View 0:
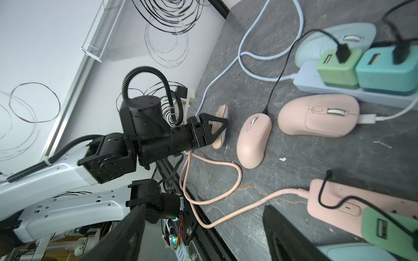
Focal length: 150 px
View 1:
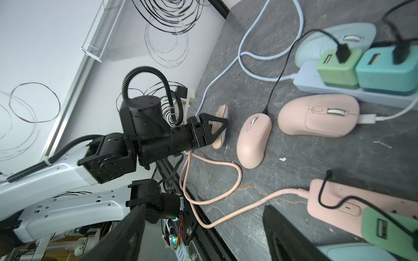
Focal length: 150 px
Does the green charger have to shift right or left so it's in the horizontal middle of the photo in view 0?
left

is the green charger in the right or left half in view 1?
right

